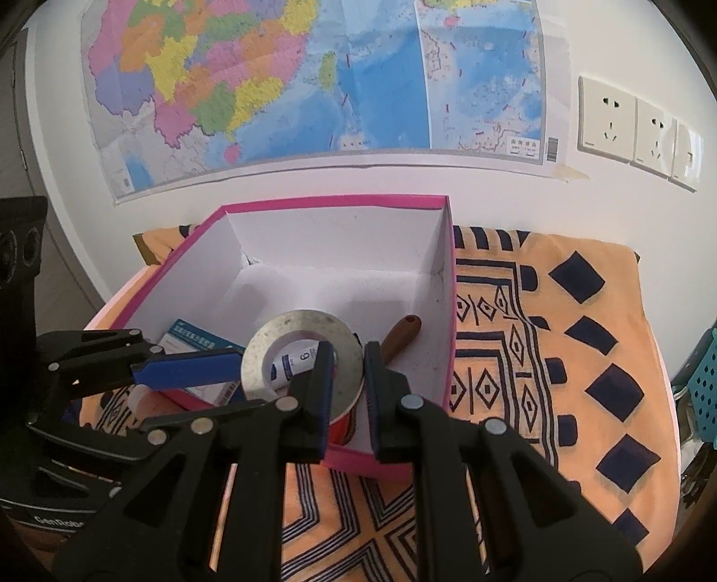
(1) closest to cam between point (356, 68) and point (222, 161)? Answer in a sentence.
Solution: Point (356, 68) is closest.
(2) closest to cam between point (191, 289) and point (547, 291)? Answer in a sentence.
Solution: Point (547, 291) is closest.
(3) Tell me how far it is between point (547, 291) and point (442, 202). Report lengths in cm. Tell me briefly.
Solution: Around 16.7 cm, point to point.
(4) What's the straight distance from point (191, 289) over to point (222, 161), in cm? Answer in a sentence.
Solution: It comes to 20.0 cm.
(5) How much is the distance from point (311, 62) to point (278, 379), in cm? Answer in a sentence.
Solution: That's roughly 33.9 cm.
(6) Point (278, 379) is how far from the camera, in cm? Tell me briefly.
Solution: 24.2 cm.
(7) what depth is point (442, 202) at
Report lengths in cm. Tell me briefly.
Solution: About 25.3 cm.
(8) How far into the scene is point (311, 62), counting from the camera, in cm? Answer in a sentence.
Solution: It's roughly 23.6 cm from the lens.
